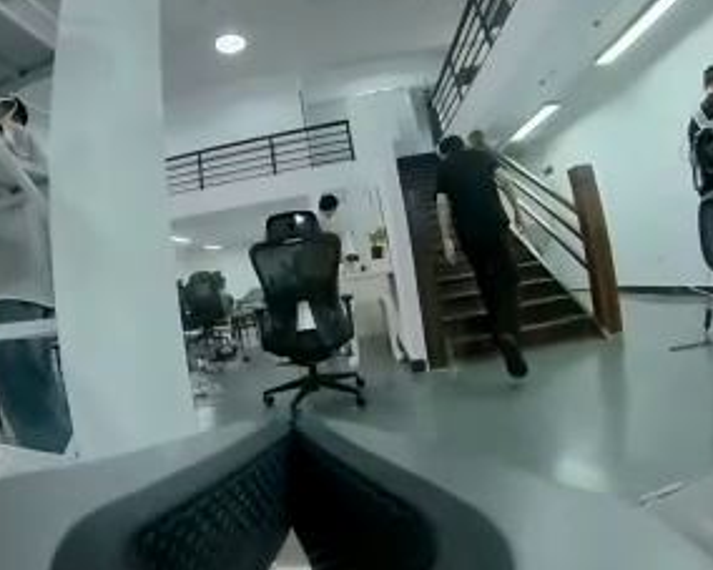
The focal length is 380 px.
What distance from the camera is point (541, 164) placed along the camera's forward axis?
17.039ft

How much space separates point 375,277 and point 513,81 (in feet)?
8.458

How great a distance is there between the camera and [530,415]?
5.636ft

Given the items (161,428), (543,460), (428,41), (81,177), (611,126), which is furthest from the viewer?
(428,41)

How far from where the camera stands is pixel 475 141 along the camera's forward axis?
4618mm

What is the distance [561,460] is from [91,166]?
1.749 metres

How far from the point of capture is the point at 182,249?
6797 mm

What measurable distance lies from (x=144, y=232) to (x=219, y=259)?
6.354 meters

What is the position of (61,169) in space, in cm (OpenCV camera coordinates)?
(-71.0, -26.7, 72.0)

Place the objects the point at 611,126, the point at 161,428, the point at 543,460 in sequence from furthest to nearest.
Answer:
the point at 611,126, the point at 543,460, the point at 161,428

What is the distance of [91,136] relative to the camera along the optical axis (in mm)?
722

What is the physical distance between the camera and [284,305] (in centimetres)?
212.9

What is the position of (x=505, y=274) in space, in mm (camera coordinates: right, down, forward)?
(962, -52, 2412)

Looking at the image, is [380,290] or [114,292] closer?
[114,292]

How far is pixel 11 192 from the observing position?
86.5 cm

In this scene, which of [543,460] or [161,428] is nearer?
[161,428]

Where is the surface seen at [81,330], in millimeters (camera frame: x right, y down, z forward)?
(-624, 121, 737)

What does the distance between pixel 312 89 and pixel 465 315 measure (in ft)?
18.501

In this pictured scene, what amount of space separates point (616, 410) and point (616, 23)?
3264mm

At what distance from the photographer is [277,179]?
6555mm

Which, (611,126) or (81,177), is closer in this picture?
(81,177)

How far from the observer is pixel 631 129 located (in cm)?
329.3

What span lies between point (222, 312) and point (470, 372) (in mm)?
4070
